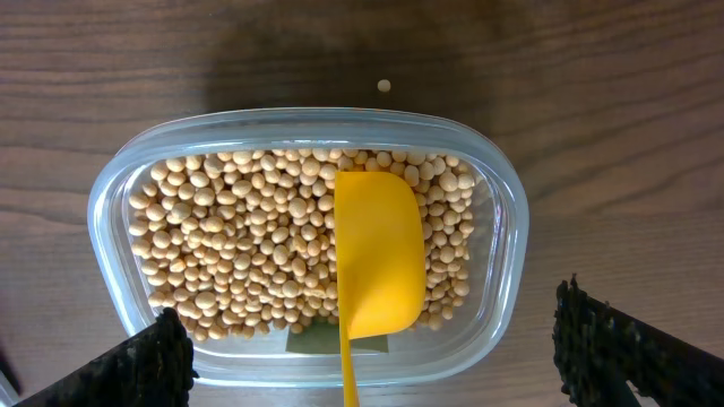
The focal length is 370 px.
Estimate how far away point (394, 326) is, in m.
0.133
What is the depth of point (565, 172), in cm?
20.4
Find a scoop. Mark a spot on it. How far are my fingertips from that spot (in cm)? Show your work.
Where the fingertips would meet: at (357, 336), depth: about 9.5 cm
Scoop: at (378, 225), depth: about 13.0 cm
Ahead = object depth - fingertip depth = 13.0 - 9.5 = 3.5 cm
Right of the fingertips: about 0.7 cm
Down from the fingertips: about -2.6 cm
Straight-line distance = sqrt(ahead^2 + right^2 + down^2) = sqrt(3.5^2 + 0.7^2 + (-2.6)^2) = 4.4 cm
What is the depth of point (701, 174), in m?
0.207
